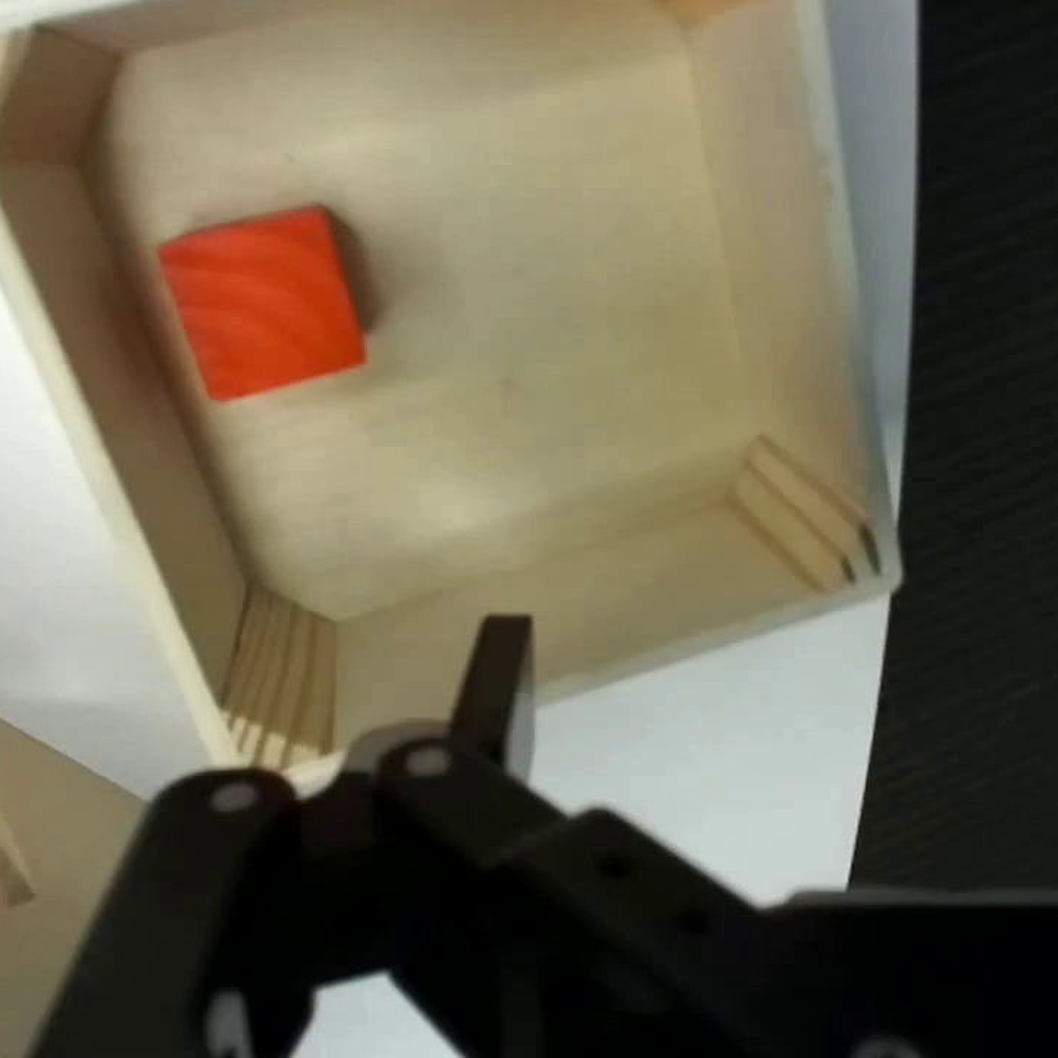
> What does the orange block located at (250,269) measure across?
1.2 in
